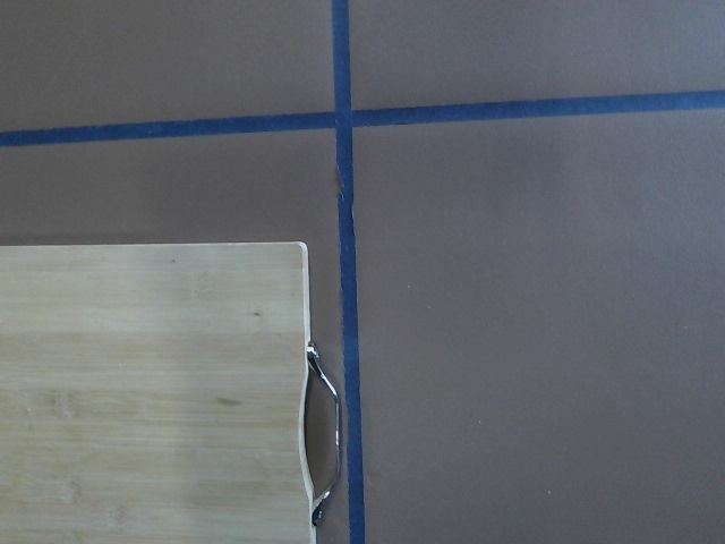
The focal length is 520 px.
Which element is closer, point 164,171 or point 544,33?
point 544,33

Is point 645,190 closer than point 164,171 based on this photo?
Yes

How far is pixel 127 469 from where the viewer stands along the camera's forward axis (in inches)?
13.32

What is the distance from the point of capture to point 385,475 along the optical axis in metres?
0.34

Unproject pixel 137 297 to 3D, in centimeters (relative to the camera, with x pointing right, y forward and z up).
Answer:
(-14.3, 33.1, -1.7)

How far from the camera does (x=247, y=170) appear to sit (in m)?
0.33

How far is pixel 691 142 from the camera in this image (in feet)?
1.02

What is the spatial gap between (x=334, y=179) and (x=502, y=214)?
10.6 centimetres

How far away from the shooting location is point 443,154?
1.061 ft

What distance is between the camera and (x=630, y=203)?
1.041 ft

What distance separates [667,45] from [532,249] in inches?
5.63

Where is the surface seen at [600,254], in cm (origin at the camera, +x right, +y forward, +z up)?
(14.5, 32.1, 1.0)

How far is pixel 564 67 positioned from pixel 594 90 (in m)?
0.02

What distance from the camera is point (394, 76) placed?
322 mm

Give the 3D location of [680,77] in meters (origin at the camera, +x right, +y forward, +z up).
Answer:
(0.188, 0.310, 0.115)

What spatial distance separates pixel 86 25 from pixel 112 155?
8.4cm

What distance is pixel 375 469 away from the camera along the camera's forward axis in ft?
1.11

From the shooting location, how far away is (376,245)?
0.33m

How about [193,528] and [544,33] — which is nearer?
[544,33]

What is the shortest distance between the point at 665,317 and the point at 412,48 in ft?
0.74

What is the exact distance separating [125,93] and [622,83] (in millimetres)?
308
